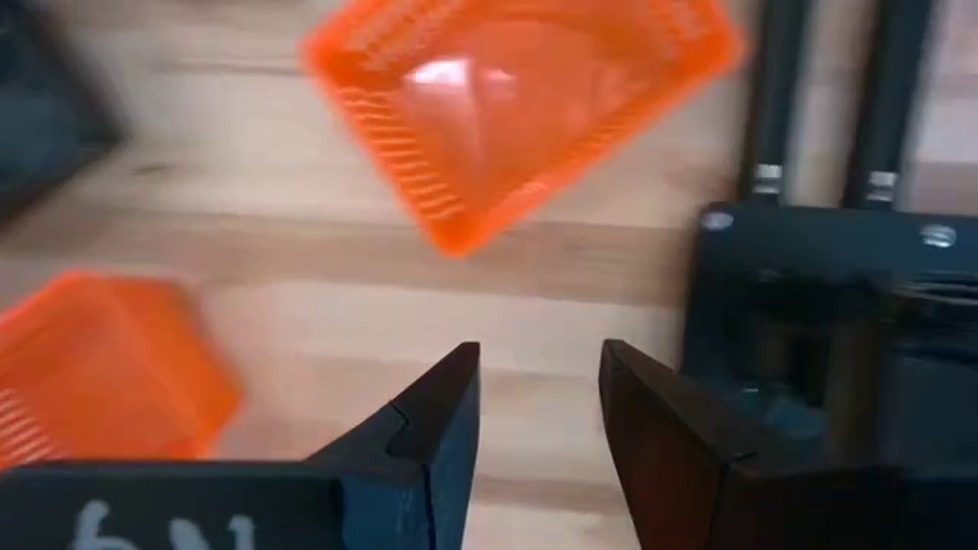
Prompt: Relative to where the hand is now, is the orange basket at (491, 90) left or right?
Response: Left.

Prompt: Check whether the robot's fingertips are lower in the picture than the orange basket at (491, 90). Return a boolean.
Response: True.

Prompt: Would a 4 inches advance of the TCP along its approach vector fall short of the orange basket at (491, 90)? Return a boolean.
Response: True

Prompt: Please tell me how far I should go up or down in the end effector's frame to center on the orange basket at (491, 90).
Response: 2.2 inches up.

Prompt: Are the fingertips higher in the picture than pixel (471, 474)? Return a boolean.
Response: True.

